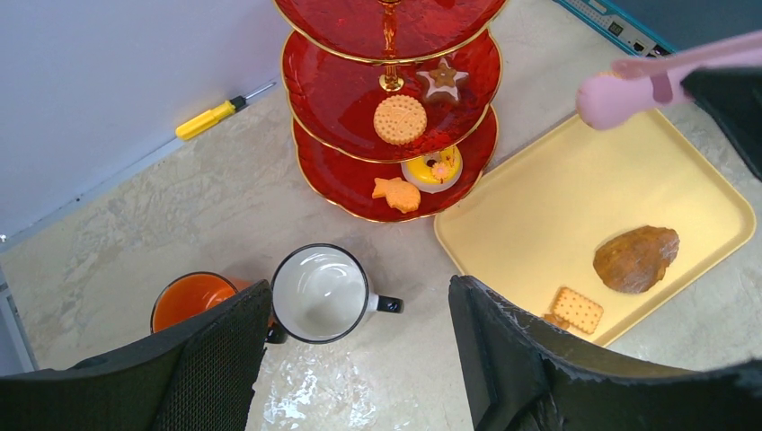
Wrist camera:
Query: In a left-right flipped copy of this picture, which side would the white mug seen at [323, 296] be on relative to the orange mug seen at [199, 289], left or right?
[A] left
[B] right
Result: A
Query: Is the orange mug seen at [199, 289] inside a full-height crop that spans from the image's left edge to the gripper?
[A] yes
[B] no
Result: A
